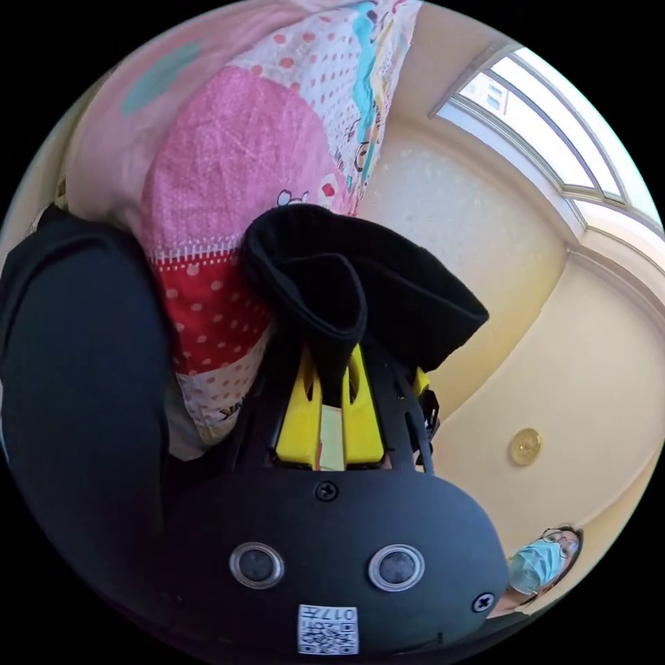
The range from the camera to pixel (480, 219) is 104.8 cm.
The camera's distance to pixel (490, 400) comes out to 178.0 cm.
In the real scene, pixel (206, 294) and pixel (345, 510) are separated by 13.6 cm, point to point.
The depth at pixel (345, 510) is 4.2 cm.
The depth at pixel (206, 294) is 11.1 cm.
From the lens, pixel (391, 191) is about 111.0 cm away.
The vector from pixel (391, 191) to pixel (264, 448) has a length of 155.7 cm.
The estimated depth of pixel (190, 322) from the camera is 11.4 cm.
